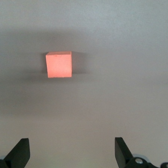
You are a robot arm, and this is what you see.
The orange block at <59, 64> lies ahead of the gripper tips, along the gripper axis, by 218 millimetres.
The end effector points straight at the orange block at <59, 64> after shifting 45 millimetres to the left and 92 millimetres up.
